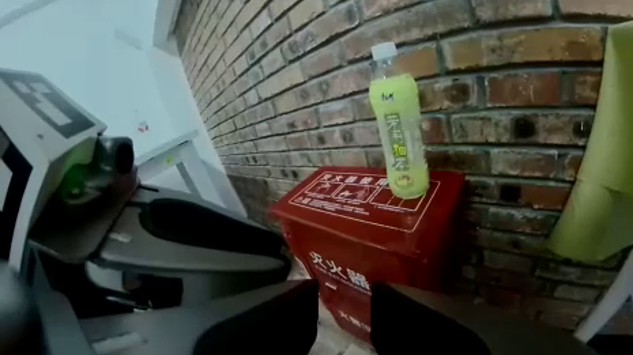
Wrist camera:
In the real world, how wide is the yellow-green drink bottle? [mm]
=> Best guess: 54 millimetres.
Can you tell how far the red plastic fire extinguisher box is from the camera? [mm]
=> The red plastic fire extinguisher box sits about 288 millimetres away.
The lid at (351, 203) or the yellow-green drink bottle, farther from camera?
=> My answer is the lid.
